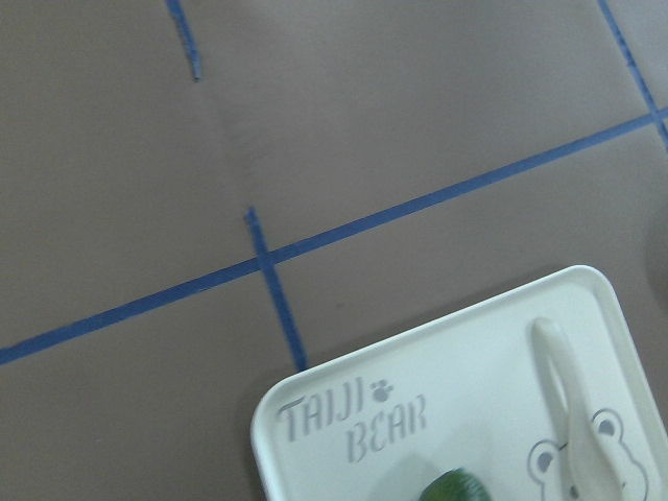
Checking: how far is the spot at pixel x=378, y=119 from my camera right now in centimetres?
about 39.3 centimeters
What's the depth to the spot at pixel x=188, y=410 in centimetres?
about 32.4 centimeters
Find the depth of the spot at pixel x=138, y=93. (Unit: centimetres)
about 35.0 centimeters
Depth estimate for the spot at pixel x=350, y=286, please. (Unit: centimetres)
about 36.4 centimeters
